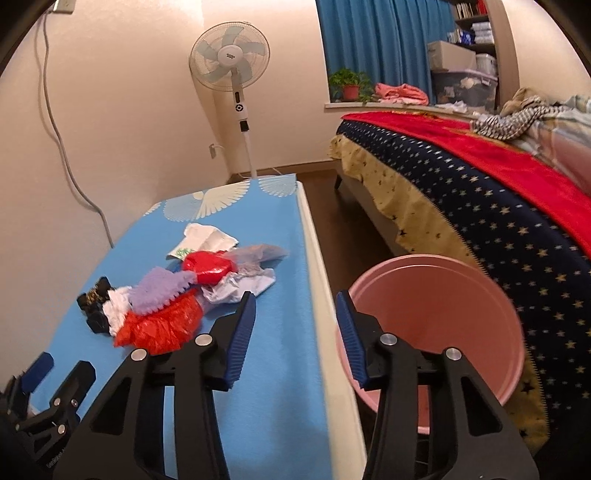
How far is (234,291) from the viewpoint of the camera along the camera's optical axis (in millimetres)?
250

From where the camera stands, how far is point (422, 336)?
342mm

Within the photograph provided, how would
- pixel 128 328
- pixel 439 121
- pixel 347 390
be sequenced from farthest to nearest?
pixel 439 121 > pixel 128 328 > pixel 347 390

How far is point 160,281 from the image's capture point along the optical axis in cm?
26.7

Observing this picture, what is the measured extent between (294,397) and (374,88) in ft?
7.31

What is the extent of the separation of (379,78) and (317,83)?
950mm

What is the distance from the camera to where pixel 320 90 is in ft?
4.19

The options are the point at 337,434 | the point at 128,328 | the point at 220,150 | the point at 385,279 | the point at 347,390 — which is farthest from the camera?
the point at 220,150

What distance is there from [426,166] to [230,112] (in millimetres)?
1386

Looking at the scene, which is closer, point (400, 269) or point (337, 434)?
point (337, 434)

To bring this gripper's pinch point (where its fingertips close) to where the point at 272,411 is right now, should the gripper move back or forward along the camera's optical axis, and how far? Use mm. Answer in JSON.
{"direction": "forward", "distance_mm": 29}

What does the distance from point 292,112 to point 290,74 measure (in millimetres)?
281

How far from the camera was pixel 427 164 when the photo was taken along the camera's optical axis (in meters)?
0.37

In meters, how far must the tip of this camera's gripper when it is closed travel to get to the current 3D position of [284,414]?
0.12

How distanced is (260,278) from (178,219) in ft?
1.14

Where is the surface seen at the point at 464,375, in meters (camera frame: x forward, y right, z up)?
(0.051, 0.058, -0.045)

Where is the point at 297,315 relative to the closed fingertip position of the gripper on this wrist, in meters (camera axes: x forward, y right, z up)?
(0.111, 0.001, -0.043)

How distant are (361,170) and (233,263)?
0.65 metres

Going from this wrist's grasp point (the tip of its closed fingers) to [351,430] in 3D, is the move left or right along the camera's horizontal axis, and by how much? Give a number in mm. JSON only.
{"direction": "right", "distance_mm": 45}

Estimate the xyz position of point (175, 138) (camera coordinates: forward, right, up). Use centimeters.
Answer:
(77.5, -49.6, 43.4)

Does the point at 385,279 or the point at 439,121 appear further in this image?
the point at 439,121

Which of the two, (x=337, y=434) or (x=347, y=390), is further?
(x=347, y=390)

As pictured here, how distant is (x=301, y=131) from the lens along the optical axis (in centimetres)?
143.7

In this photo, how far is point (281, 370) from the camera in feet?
0.63

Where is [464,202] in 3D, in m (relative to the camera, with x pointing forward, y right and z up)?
(0.278, 0.264, 0.063)

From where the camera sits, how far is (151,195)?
616mm

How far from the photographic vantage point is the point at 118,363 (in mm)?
193
